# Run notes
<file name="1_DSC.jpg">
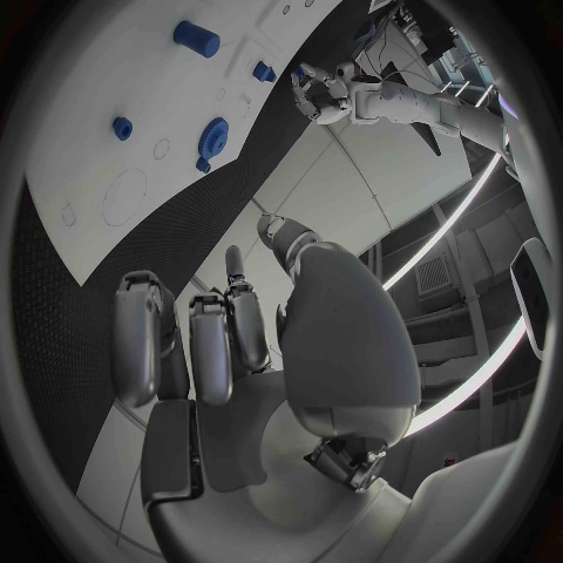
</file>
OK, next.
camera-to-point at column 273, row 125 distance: 40.7 centimetres.
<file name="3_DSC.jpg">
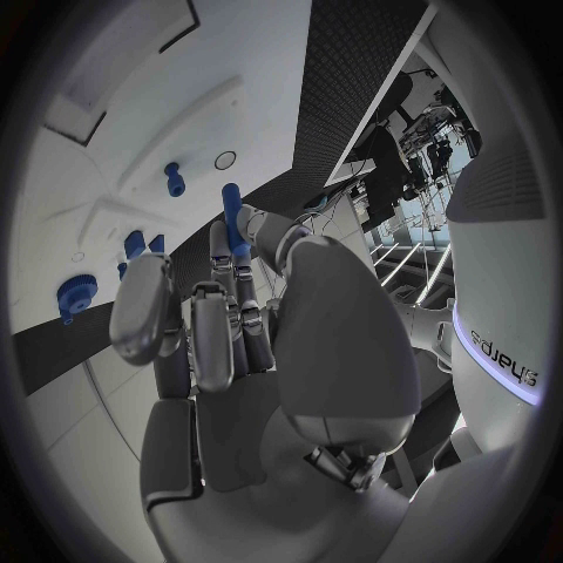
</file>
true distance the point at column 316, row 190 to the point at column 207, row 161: 39.8 centimetres.
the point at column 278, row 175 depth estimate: 22.6 centimetres.
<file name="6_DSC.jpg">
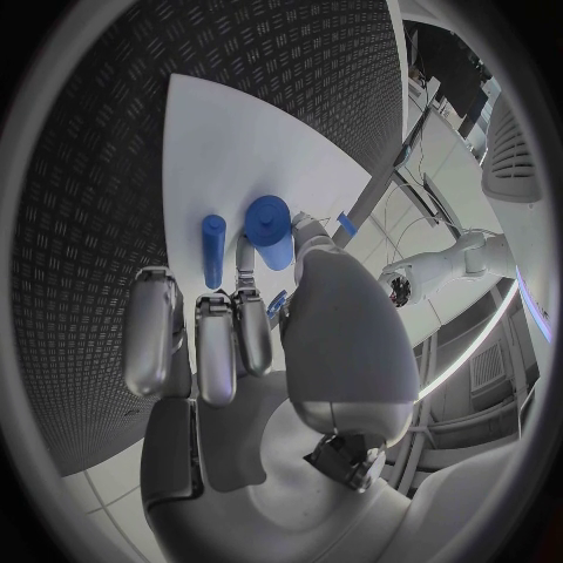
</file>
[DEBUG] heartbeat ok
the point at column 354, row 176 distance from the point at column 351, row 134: 9.3 centimetres.
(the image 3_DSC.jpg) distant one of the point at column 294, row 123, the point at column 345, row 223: The point at column 345, row 223.
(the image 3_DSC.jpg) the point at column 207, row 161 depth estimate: 11.8 centimetres.
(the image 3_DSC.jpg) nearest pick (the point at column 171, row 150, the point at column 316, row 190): The point at column 171, row 150.
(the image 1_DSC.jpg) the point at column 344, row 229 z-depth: 139.5 centimetres.
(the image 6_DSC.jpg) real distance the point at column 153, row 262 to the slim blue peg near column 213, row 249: 4.0 centimetres.
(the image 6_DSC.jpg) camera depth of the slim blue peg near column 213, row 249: 8.5 centimetres.
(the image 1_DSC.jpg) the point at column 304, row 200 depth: 132.4 centimetres.
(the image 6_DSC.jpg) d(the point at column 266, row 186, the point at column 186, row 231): 5.8 centimetres.
